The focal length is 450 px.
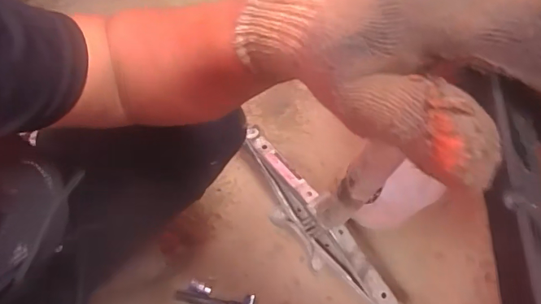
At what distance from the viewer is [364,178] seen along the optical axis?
590 mm

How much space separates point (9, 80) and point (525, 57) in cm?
28.9

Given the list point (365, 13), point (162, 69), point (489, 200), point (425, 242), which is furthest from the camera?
point (425, 242)

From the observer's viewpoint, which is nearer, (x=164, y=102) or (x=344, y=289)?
(x=164, y=102)

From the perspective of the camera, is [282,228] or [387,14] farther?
[282,228]

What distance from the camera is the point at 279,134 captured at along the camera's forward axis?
985 millimetres

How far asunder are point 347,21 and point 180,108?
0.190 m

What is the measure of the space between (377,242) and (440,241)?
12.7 centimetres

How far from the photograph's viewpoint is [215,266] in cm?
85.8

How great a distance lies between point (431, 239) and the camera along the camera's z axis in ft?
2.964

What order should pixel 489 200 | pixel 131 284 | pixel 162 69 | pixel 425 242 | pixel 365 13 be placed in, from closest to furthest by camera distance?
pixel 489 200 < pixel 365 13 < pixel 162 69 < pixel 131 284 < pixel 425 242

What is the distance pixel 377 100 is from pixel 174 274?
739 mm

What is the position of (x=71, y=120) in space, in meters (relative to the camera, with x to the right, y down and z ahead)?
(-0.156, -0.025, 0.358)

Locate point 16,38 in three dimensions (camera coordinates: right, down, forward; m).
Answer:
(-0.161, -0.072, 0.289)

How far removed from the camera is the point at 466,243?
35.83 inches

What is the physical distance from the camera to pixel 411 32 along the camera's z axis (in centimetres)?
16.2

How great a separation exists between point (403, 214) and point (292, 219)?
21.0cm

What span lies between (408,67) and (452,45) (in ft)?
0.057

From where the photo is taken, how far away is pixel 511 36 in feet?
0.485

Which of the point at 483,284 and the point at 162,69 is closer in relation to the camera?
the point at 162,69

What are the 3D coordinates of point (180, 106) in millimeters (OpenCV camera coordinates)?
(-66, -33, 333)

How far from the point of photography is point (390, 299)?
30.84 inches

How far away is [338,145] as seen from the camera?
1.002 m
